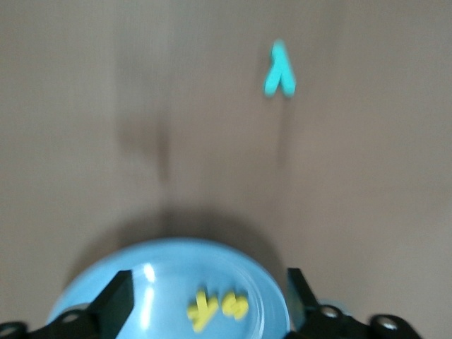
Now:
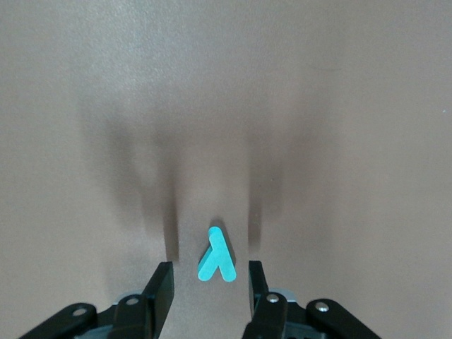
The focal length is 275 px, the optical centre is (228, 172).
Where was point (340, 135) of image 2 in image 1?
[382, 13]
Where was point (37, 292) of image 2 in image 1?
[127, 103]
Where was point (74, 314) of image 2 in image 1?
on the gripper
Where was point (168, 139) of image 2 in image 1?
out of view
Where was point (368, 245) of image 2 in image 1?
[388, 116]
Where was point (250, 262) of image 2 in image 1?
on the gripper
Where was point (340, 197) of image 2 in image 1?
[373, 68]
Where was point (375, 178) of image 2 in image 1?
[402, 57]
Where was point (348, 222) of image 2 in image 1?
[376, 92]
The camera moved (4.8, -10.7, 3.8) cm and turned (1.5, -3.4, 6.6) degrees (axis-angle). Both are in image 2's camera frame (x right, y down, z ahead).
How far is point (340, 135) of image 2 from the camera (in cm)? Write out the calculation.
Same point in image 1: (382, 13)
Lens distortion: small
With the camera's turn undone = (382, 13) rotated by (-1.5, 3.4, -6.6) degrees = (382, 0)
Shift in y = 0 - 135 = -135 px
Pixels from centre = 0 - 172 = -172 px
Depth = (focal length × move down - pixels from centre × move ahead) / shift = (275 × (-10.7) - (-172) × 3.8) / (-135) = (-2942.5 - (-653.6)) / (-135) = -2288.9 / (-135) = 17.0 cm
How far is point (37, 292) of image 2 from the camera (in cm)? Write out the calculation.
Same point in image 1: (127, 103)
Lens distortion: small
With the camera's turn undone = (127, 103) rotated by (-1.5, 3.4, -6.6) degrees = (139, 123)
Shift in y = 123 - 292 = -169 px
Pixels from centre = 123 - 172 = -49 px
Depth = (focal length × move down - pixels from centre × move ahead) / shift = (275 × (-10.7) - (-49) × 3.8) / (-169) = (-2942.5 - (-186.2)) / (-169) = -2756.3 / (-169) = 16.3 cm
